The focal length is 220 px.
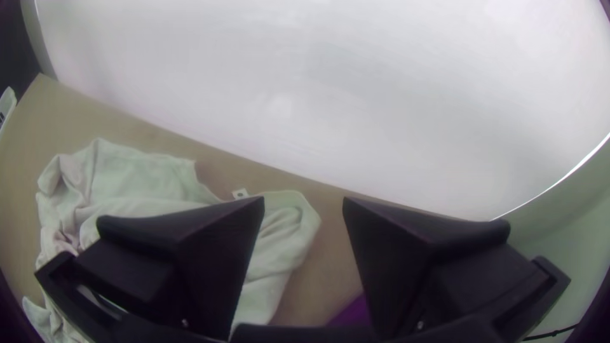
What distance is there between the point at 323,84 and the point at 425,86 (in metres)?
0.130

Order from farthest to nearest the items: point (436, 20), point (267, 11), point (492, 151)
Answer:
1. point (492, 151)
2. point (267, 11)
3. point (436, 20)

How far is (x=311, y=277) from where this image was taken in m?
0.191

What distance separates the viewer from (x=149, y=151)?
218 mm

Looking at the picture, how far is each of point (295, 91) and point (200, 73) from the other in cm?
15.3

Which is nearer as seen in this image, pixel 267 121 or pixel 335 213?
pixel 335 213

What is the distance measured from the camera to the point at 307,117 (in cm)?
28.8

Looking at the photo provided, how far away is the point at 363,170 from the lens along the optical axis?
0.933ft

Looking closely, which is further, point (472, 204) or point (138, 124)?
point (472, 204)

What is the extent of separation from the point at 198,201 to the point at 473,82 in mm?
354

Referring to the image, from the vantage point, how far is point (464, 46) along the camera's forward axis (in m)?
0.179

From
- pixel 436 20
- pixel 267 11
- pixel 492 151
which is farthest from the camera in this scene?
pixel 492 151

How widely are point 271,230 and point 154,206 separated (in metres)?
0.131

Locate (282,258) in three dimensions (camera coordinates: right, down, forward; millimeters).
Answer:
(-23, 112, 196)

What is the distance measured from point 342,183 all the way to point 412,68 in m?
0.166

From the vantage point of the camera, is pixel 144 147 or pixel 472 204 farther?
pixel 472 204

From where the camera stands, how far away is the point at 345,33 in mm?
213

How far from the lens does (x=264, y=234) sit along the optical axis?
20.5 cm

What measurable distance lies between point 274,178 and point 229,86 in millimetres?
148

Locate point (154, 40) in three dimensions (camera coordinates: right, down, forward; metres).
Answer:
(-0.243, -0.170, 0.259)

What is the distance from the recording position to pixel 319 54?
24.0 cm

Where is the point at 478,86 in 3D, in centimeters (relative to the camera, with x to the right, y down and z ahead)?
(22.5, -7.7, 20.9)

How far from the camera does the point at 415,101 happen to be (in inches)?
10.02
